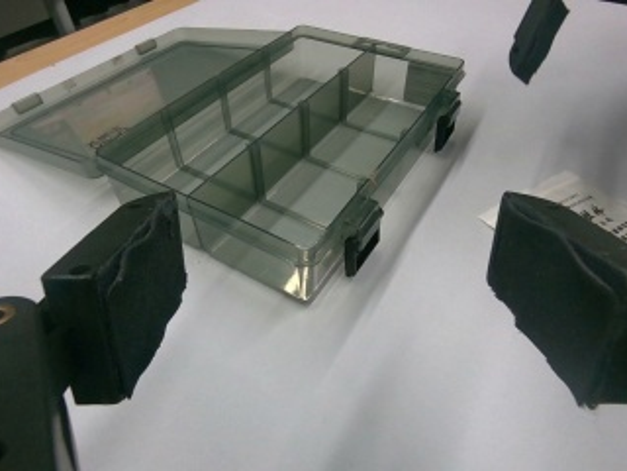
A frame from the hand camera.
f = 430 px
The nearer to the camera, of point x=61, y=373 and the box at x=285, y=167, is point x=61, y=373.
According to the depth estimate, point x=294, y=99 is 33 cm from the camera.
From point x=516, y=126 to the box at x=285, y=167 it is 17 cm.
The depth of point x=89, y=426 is 16 cm.
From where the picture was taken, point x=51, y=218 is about 24 cm away.
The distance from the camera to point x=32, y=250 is 22 cm.
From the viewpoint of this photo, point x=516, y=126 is 30 cm away.
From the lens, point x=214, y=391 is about 17 cm away.
